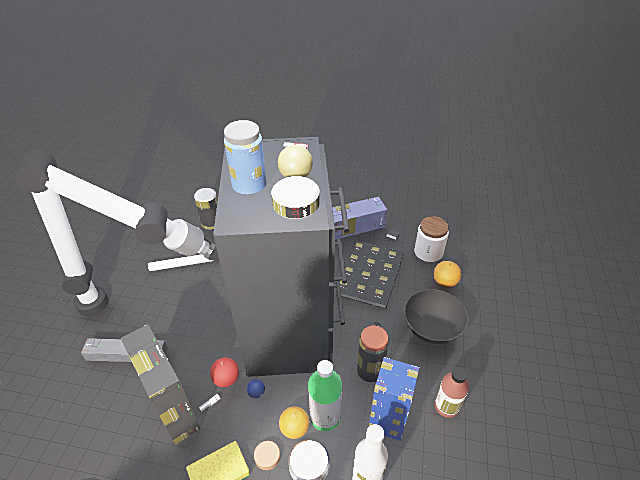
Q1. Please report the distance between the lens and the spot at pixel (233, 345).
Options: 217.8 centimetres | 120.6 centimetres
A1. 120.6 centimetres

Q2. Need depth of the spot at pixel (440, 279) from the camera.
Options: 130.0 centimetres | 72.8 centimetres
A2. 130.0 centimetres

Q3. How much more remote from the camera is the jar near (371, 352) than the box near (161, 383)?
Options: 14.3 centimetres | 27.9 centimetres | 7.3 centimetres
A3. 14.3 centimetres

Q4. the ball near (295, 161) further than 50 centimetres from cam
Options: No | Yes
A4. Yes

